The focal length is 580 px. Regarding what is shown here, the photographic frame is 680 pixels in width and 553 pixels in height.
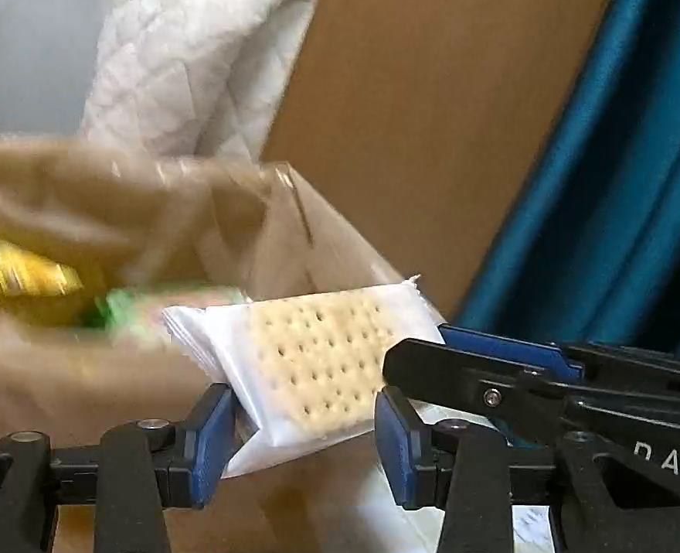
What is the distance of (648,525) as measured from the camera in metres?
0.064

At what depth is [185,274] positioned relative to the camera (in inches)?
15.90

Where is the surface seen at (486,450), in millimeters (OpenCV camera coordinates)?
(26, 30, 96)

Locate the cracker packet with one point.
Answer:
[308,362]

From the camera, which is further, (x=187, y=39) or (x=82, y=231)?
(x=187, y=39)

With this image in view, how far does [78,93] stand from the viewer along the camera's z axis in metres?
1.156

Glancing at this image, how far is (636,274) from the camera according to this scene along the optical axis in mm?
581

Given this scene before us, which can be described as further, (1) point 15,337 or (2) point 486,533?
(1) point 15,337

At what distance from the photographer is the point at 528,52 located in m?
0.605

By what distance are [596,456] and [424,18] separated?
593 millimetres

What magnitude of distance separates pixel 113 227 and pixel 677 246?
0.543 metres

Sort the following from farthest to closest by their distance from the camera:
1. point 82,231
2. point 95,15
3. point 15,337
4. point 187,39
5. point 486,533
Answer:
point 95,15 > point 187,39 > point 82,231 > point 15,337 > point 486,533

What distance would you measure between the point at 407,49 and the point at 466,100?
9.0 centimetres

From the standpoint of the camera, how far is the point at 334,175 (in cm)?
67.3

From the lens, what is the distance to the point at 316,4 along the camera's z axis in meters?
0.582

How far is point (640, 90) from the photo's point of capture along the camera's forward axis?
580 mm

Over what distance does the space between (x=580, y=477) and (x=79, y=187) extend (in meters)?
0.343

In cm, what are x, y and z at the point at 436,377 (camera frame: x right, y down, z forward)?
(3.0, 3.1, 17.6)
